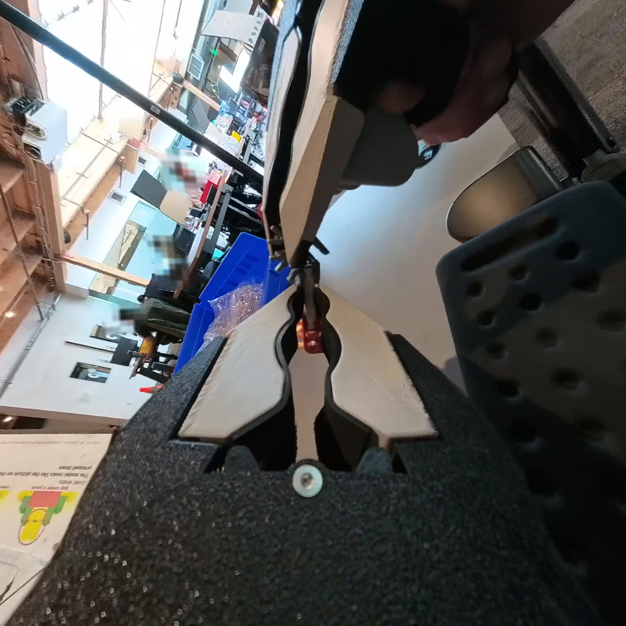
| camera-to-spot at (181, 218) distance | 95.6 inches |
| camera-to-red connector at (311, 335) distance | 5.3 inches |
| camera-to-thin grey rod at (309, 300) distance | 5.1 inches |
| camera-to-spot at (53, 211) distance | 186.1 inches |
